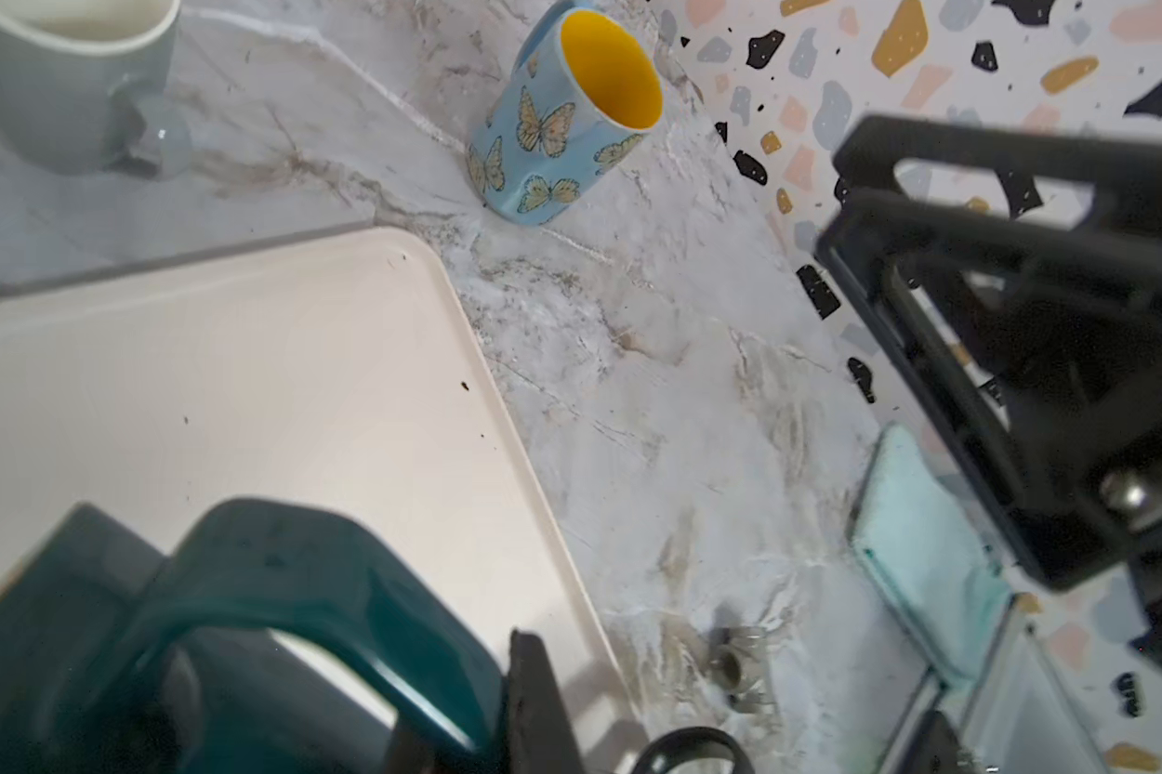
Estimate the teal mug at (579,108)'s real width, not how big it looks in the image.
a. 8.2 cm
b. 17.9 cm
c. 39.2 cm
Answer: a
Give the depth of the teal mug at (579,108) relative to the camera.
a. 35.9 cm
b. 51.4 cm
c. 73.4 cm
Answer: a
